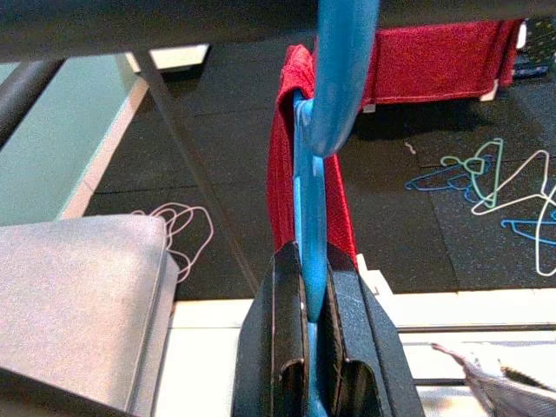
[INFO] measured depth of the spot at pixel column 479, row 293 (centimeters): 91
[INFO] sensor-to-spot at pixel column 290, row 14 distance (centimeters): 7
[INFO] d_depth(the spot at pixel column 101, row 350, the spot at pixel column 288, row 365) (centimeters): 53
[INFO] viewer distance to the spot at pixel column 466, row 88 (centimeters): 113
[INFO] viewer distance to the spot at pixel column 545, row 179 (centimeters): 112
